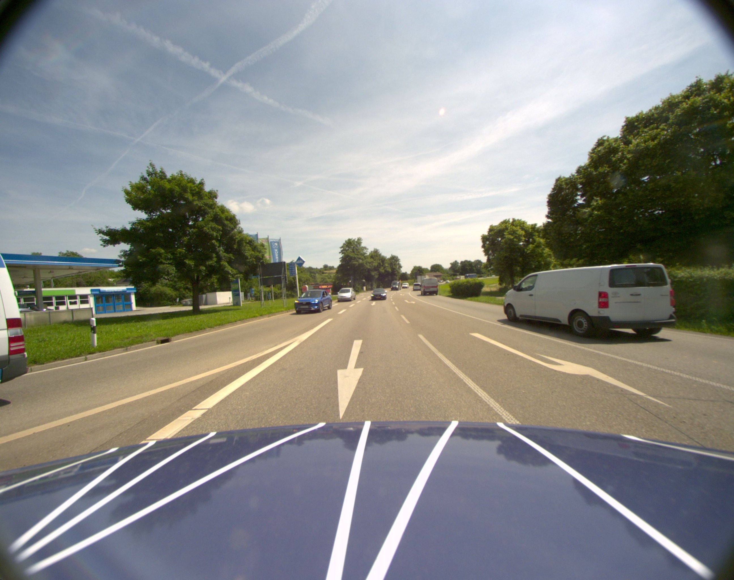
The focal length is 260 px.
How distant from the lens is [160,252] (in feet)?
59.5

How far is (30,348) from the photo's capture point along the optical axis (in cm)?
438

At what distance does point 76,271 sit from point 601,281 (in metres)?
36.9

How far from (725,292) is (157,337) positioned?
1928 cm

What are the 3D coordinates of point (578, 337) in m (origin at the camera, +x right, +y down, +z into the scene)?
(6.14, 1.30, 7.52)

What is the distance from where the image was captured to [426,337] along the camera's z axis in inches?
334

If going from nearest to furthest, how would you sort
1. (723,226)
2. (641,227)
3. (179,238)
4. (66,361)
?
(66,361) → (723,226) → (641,227) → (179,238)

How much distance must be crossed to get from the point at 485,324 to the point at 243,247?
20778 mm

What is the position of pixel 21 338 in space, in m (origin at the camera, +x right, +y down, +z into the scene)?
(-5.56, 0.74, 4.13)

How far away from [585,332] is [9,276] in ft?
38.6

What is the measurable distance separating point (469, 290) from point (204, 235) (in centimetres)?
2422

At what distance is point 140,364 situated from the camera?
7.23m

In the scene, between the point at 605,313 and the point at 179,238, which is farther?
the point at 179,238

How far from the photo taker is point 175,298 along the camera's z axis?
5880cm

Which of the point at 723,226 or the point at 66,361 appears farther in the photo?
the point at 723,226

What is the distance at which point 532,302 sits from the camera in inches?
340

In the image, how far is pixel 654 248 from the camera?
10.6 metres

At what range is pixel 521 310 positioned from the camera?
9.43m

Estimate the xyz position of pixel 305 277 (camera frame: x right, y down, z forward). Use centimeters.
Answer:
(-1441, -343, 5899)

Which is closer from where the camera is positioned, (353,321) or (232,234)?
(353,321)

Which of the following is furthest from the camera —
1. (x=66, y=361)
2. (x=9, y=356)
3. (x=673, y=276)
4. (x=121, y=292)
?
(x=121, y=292)

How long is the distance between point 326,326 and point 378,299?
828 inches

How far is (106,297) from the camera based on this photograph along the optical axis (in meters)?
38.1
